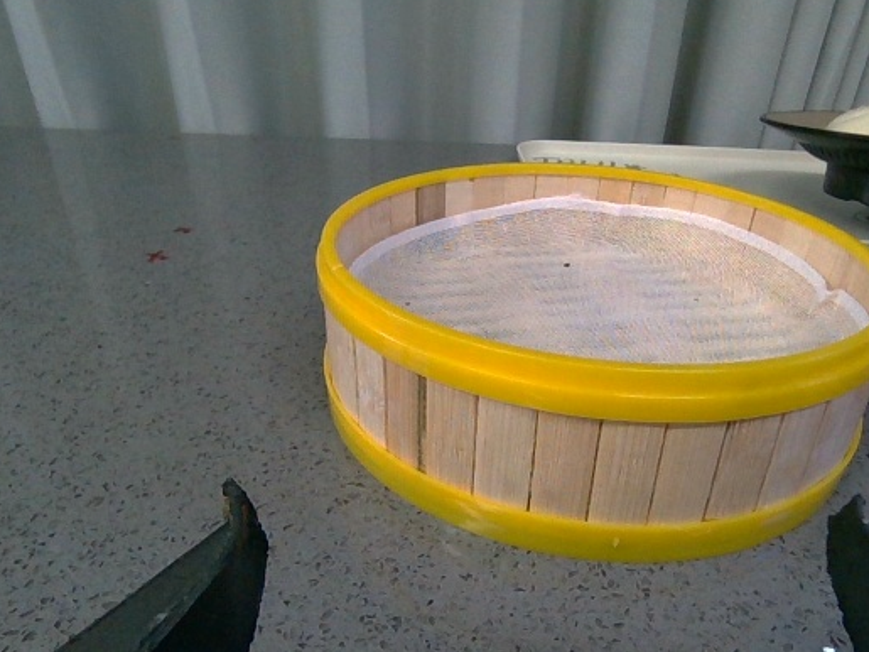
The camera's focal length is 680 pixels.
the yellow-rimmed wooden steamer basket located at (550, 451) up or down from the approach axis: down
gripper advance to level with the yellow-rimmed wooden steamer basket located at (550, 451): 7.6 centimeters
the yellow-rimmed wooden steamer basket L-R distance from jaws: right: 1.1 centimeters
